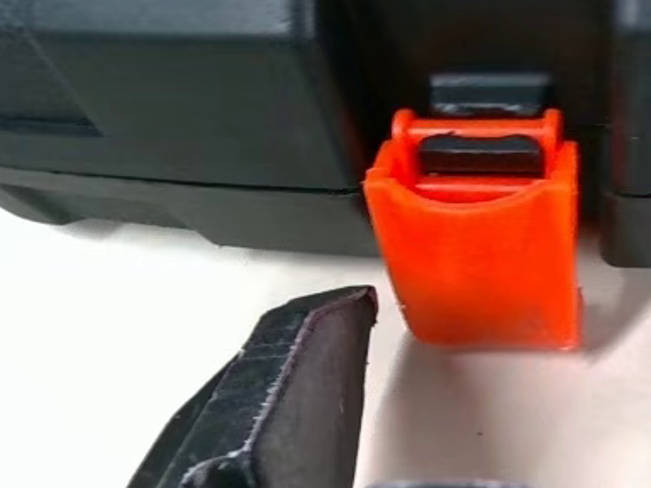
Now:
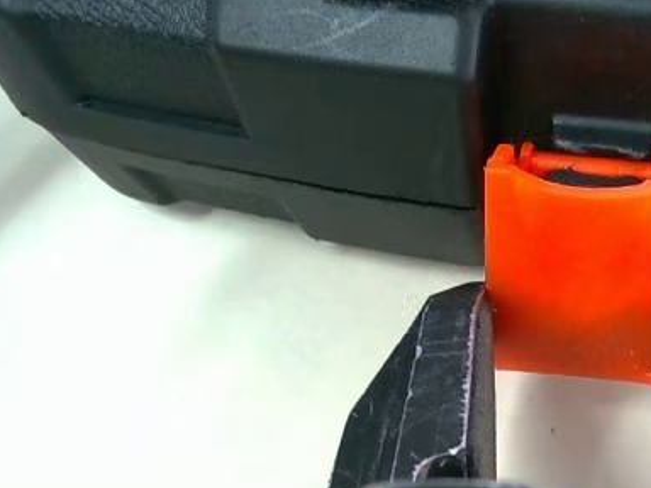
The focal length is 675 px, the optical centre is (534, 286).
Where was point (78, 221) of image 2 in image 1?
out of view
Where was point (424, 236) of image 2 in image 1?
[326, 228]
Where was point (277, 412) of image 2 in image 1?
hidden
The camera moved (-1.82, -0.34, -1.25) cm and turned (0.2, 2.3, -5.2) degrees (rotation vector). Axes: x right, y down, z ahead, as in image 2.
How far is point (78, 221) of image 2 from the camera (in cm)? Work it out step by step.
Match in image 1: out of view, so can't triangulate
Depth ≈ 14.7 cm
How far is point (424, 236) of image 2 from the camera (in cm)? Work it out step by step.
Match in image 1: (326, 228)
Lens distortion: small
With the camera's turn undone = (326, 228) rotated by (-0.2, -2.3, 5.2) degrees = (302, 210)
Parallax in x = 302 - 424 = -122 px
Pixels from centre = 302 - 534 = -232 px
Depth = (focal length × move right - pixels from centre × move ahead) / parallax = (675 × (-1.82) - (-232) × (-1.25)) / (-122) = (-1228.5 - 290) / (-122) = -1518.5 / (-122) = 12.4 cm
